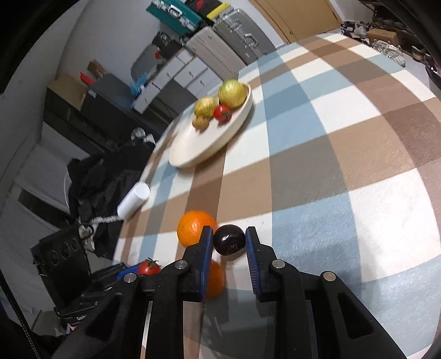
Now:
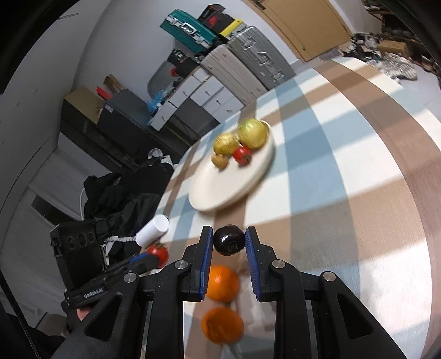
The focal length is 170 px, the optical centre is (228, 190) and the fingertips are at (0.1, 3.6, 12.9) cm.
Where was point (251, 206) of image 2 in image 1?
[230, 155]
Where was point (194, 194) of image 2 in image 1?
[174, 152]
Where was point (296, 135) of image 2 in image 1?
[275, 93]
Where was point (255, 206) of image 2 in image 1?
[234, 155]
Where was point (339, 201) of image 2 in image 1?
[318, 136]
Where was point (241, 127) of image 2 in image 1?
[221, 88]
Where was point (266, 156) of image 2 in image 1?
[245, 110]
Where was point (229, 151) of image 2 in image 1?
[209, 113]
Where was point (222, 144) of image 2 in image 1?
[202, 106]
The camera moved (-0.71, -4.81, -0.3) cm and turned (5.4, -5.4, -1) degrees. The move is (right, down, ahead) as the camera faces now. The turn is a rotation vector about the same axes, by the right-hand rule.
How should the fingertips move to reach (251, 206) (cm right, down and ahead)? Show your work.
Same point in image 1: (230, 155)
Lens distortion: small
Without the rotation = (230, 155) rotated by (-5.4, 5.4, 1) degrees = (246, 171)
Disparity in y = 171 - 206 = -35 px
Pixels from centre = 171 - 190 = -19 px
Depth = (focal length × move down - pixels from centre × move ahead) / disparity = (170 × (-4.81) - (-19) × (-0.3)) / (-35) = (-817.7 - 5.7) / (-35) = -823.4 / (-35) = 23.5 cm
Right of the camera = (x - centre x) × depth / focal length = (251 - 228) × 23.5 / 170 = 3.2 cm
Down from the camera = (y - centre y) × depth / focal length = (206 - 190) × 23.5 / 170 = 2.2 cm
Offset = (right, down, depth) - fingertips = (3.2, 2.2, 23.5) - (0.1, 3.6, 12.9) = (3.1, -1.4, 10.6) cm
If I closed now, would that point be between the fingertips? no
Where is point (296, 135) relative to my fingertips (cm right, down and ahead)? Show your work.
Same point in image 1: (275, 93)
Lens distortion: too large to triangulate
Depth ≈ 24.8 cm
Right of the camera ≈ 11.0 cm
Down from the camera ≈ -8.9 cm
Offset = (right, down, depth) - fingertips = (11.0, -8.9, 24.8) - (0.1, 3.6, 12.9) = (10.9, -12.5, 11.9) cm
If I closed now, would that point be between the fingertips? no
